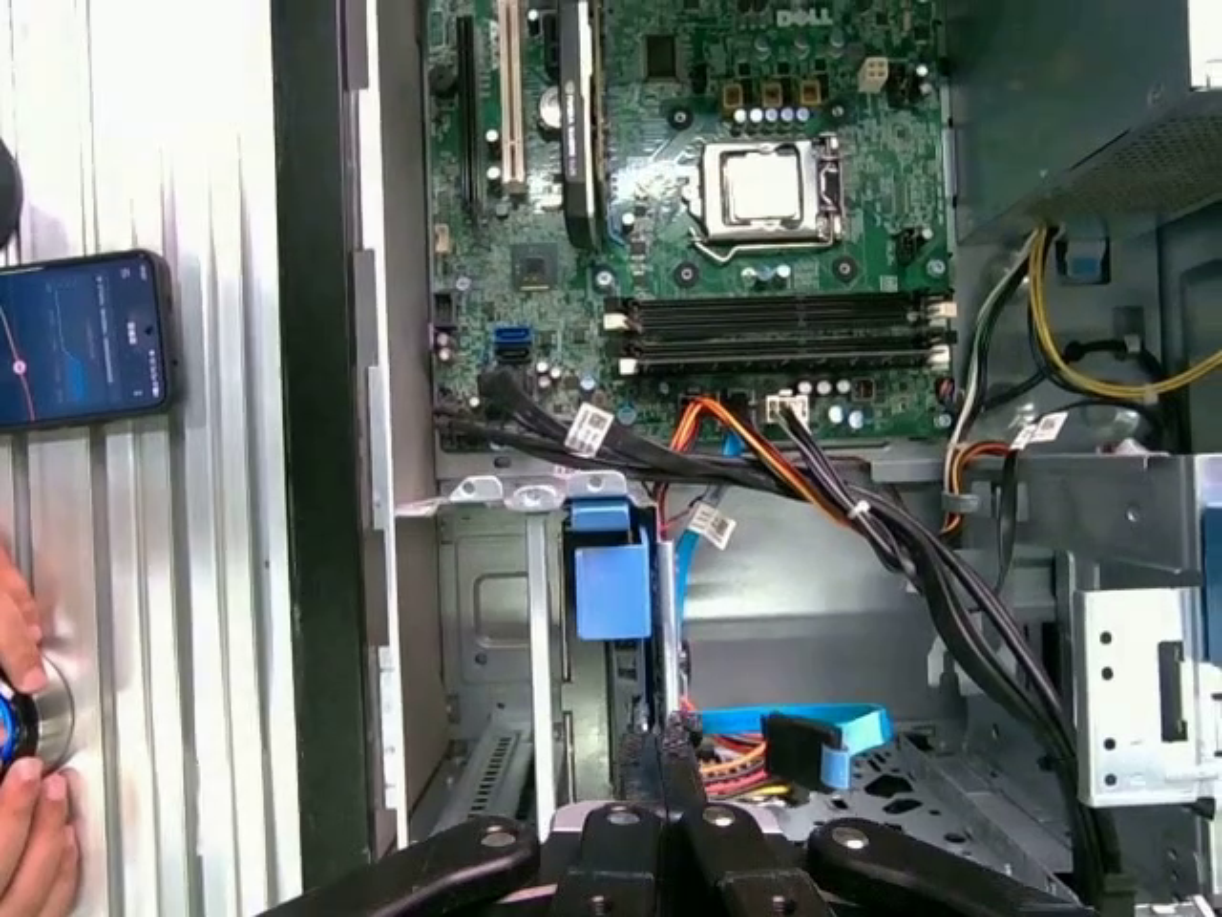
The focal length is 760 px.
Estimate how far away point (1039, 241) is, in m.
0.343
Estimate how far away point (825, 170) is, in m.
0.354
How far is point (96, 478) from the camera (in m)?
0.375
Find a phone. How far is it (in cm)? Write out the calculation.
Location: (79, 339)
Opposite edges: (74, 259), (91, 422)
Apparent size = sqrt((91 - 74)^2 + (422 - 259)^2) = 164 px
Real size ≈ 8.0 cm
Depth = focal length * real size / apparent size = 760 * 8.0 / 164 = 37.1 cm
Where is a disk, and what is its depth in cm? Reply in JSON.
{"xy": [611, 589], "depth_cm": 21.6}
